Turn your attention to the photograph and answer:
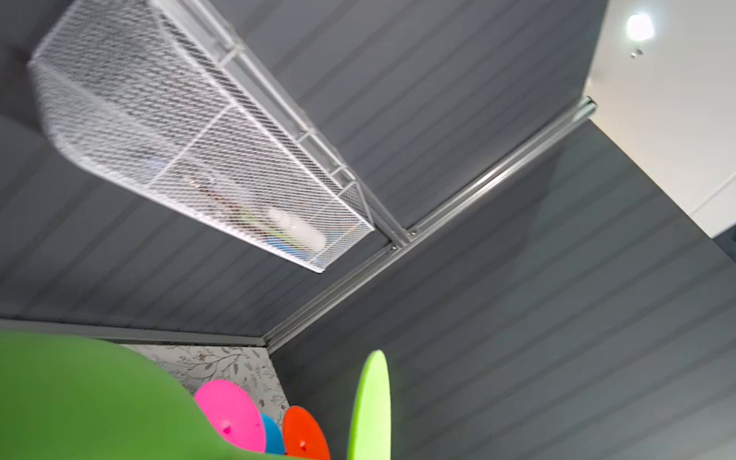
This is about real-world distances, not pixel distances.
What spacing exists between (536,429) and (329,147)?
0.67m

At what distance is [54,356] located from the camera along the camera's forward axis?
125 millimetres

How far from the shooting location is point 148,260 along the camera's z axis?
0.56 meters

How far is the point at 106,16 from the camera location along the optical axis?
25.7 cm

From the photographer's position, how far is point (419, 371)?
0.88 meters

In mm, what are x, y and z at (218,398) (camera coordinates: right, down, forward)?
(-124, 130, 296)

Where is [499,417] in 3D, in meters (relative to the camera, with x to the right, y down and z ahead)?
(0.279, 0.377, 0.799)

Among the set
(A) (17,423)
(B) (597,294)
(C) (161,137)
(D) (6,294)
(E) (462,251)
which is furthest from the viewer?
(E) (462,251)

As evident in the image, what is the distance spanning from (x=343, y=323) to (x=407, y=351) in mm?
183

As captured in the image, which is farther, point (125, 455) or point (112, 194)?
point (112, 194)

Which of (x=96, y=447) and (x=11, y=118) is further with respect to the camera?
(x=11, y=118)

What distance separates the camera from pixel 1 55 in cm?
30.1

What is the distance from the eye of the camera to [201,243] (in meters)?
0.60

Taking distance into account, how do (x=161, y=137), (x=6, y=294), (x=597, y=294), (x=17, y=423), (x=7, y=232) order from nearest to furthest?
1. (x=17, y=423)
2. (x=161, y=137)
3. (x=7, y=232)
4. (x=6, y=294)
5. (x=597, y=294)

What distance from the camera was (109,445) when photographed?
109mm

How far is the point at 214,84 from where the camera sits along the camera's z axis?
270mm

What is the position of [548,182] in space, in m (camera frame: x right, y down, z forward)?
(0.404, -0.095, 0.904)

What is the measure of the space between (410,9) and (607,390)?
0.73m

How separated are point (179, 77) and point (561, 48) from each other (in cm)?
66.0

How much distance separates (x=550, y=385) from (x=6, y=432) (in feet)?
2.86

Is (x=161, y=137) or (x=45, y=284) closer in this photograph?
(x=161, y=137)

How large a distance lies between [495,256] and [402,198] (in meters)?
0.26

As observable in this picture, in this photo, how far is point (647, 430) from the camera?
71.0 centimetres
